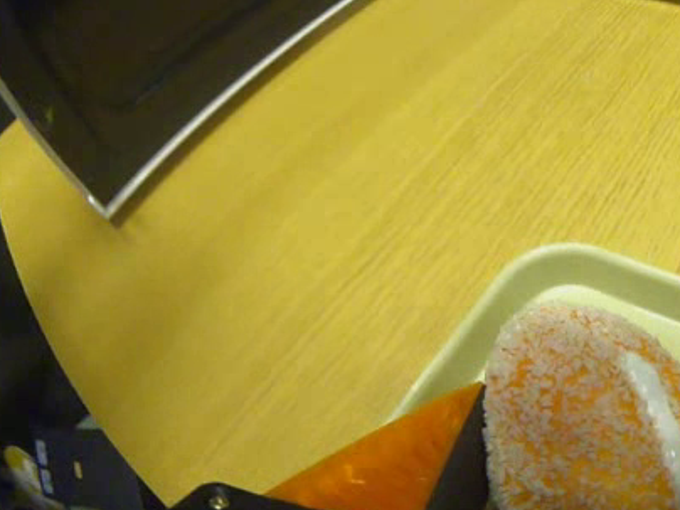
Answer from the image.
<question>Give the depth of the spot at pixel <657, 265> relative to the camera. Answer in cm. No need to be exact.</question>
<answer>18 centimetres</answer>
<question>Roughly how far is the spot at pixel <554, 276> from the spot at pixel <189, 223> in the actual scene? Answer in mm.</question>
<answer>211 millimetres</answer>
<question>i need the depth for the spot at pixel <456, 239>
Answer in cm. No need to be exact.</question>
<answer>23 centimetres</answer>
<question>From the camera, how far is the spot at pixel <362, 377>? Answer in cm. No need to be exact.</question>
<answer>21 centimetres</answer>
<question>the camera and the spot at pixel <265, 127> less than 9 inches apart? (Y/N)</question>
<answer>N</answer>
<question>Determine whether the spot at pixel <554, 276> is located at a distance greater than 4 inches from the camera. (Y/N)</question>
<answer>Y</answer>
